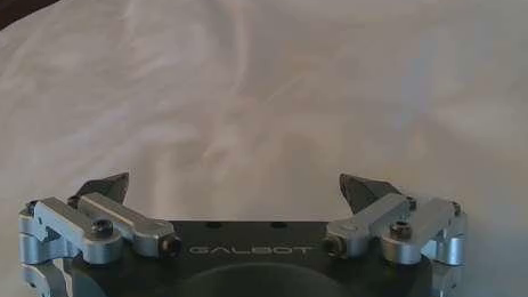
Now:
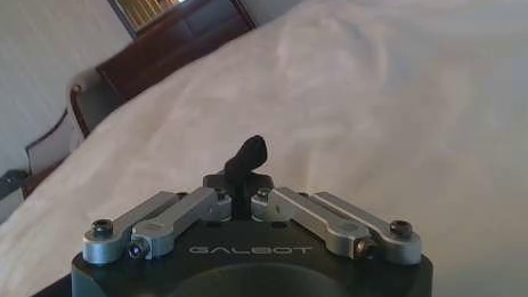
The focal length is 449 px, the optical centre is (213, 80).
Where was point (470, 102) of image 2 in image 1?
[342, 112]
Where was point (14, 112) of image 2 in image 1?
out of view
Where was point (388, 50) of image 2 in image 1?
[247, 28]
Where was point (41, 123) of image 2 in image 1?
out of view
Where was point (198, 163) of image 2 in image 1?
[28, 159]
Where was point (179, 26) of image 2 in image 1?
out of view
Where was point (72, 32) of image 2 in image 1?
out of view
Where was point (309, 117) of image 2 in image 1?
[160, 107]
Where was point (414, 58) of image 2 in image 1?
[276, 42]
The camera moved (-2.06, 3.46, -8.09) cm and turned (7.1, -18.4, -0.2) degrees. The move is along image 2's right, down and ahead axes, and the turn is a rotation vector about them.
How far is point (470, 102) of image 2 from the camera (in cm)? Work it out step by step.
In image 1: (342, 112)
Lens distortion: small
Corrected for the turn = (342, 112) rotated by (-7.1, 18.4, 0.2) degrees = (525, 180)
Parallax in y = 180 - 102 = 78 px
Pixels from centre = 180 - 80 = 100 px
Depth = (focal length * move down - pixels from centre * move ahead) / parallax = (449 * 3.46 - 100 * (-8.09)) / 78 = (1553.54 - (-809)) / 78 = 2362.54 / 78 = 30.3 cm
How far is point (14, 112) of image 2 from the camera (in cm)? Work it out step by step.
In image 1: out of view, so can't triangulate
Depth by eye: about 394.2 cm
